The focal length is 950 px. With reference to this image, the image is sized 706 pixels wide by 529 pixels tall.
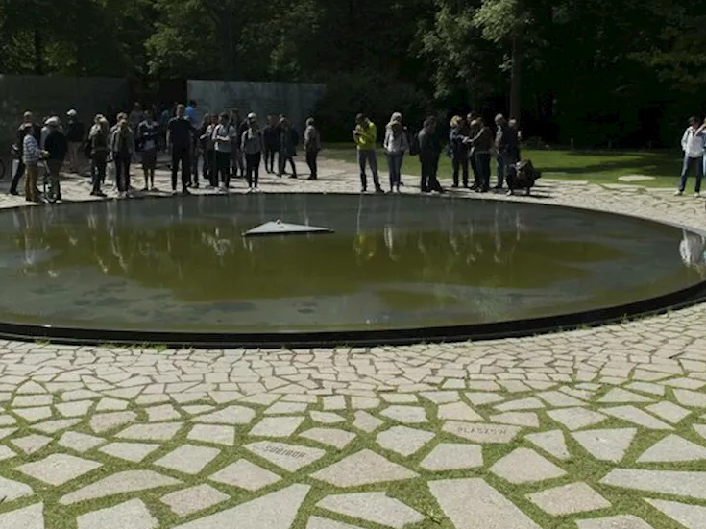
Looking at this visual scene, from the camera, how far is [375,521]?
170 inches

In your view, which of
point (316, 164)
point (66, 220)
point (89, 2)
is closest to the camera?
point (66, 220)

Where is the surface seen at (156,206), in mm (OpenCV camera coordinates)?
(-3771, -1103, 18002)

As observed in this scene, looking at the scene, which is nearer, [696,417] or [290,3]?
[696,417]

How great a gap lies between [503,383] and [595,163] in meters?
24.5

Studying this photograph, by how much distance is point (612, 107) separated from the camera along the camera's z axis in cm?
4068

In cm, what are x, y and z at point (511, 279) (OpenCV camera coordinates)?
(177, 17, 1064)

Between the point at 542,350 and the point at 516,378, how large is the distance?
869mm

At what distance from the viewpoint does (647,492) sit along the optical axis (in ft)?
15.4

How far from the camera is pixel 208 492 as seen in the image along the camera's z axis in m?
4.60

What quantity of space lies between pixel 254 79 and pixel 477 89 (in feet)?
56.5

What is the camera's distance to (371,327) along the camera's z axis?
26.2ft

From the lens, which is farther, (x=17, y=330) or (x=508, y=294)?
(x=508, y=294)

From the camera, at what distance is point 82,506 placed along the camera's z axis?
4424 millimetres

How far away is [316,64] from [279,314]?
43.0 meters

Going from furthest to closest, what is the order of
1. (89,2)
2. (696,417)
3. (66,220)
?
(89,2), (66,220), (696,417)

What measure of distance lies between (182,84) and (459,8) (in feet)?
47.3

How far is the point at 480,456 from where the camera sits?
5.11m

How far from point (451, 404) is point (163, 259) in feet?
21.8

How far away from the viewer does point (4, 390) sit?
20.3 ft

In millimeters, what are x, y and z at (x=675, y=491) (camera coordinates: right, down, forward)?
(1580, 1111, 4701)

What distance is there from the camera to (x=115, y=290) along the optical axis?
981cm
